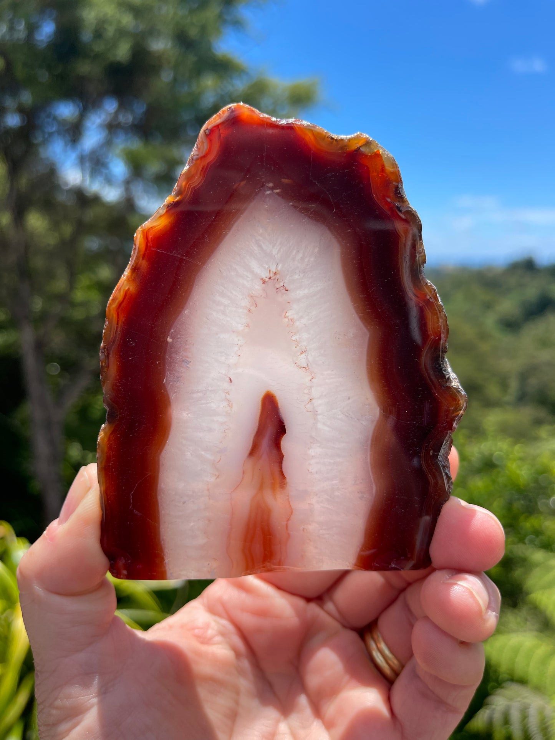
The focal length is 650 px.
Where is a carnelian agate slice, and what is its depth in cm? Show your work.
Pixel: (276, 367)
Endpoints: (257, 570), (298, 123)
Apparent size = √((298 − 257)² + (570 − 123)²) = 449 px
Real size ≈ 8.9 cm
Distance = focal length × real size ÷ apparent size = 650 × 8.9 ÷ 449 = 12.9 cm
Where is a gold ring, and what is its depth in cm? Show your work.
Pixel: (381, 653)
Endpoints: (366, 626), (394, 679)
Apparent size = √((394 − 366)² + (679 − 626)²) = 60 px
Real size ≈ 1.5 cm
Distance = focal length × real size ÷ apparent size = 650 × 1.5 ÷ 60 = 16.2 cm
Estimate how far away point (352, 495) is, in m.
0.136
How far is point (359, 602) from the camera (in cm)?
16.8
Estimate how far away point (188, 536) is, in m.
0.134
